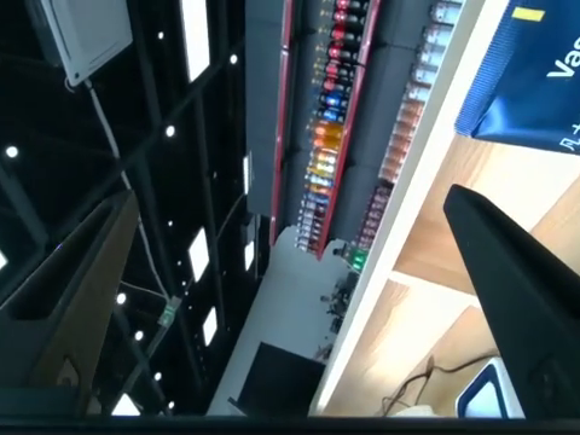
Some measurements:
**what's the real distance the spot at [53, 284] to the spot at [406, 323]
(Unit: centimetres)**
It comes to 76.1 centimetres.

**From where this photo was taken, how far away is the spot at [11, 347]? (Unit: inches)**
2.5 inches from the camera.

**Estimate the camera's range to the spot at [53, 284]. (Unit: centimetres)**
Somewhere near 7.7 centimetres.

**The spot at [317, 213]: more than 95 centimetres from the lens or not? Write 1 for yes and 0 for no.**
1

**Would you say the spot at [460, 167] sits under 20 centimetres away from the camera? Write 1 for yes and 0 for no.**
0

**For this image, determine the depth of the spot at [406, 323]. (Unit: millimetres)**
I'd estimate 764 millimetres.

